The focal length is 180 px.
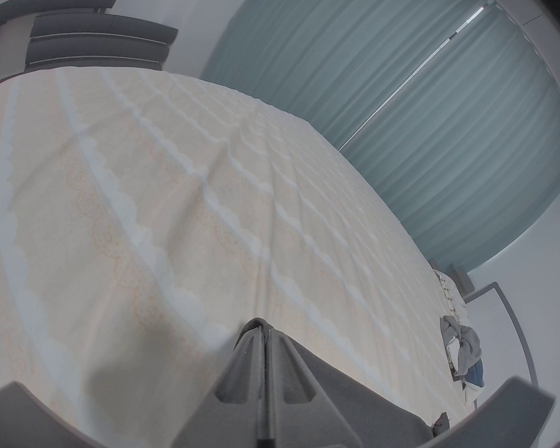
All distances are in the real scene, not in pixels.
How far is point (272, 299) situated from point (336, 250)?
0.139 metres

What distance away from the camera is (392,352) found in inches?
7.24

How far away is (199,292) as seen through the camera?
0.318ft

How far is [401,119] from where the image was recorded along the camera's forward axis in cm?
110.9

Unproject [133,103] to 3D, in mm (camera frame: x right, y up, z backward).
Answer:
(-183, 163, -165)

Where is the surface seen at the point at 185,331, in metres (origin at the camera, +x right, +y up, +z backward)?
(-0.050, -0.057, -0.079)

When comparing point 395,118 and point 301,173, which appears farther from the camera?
point 395,118

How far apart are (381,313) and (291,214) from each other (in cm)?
19.1

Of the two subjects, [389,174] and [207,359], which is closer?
[207,359]

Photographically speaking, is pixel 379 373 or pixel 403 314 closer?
pixel 379 373

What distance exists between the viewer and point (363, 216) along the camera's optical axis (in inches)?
17.71

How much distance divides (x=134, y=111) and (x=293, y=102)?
1514mm

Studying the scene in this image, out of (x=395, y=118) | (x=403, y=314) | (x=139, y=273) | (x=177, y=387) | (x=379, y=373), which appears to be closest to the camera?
(x=177, y=387)

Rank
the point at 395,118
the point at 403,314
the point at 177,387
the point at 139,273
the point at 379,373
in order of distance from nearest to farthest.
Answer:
the point at 177,387 → the point at 139,273 → the point at 379,373 → the point at 403,314 → the point at 395,118

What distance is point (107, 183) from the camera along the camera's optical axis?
0.304 ft

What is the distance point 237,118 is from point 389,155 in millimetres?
1349

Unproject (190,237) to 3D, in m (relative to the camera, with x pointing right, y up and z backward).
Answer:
(-0.061, -0.008, -0.113)

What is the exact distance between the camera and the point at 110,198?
8.9 centimetres

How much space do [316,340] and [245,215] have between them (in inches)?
4.88

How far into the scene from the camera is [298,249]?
0.184 metres

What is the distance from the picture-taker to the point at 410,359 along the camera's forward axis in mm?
204

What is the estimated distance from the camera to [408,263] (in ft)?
1.794

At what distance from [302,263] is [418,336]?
13.08 inches
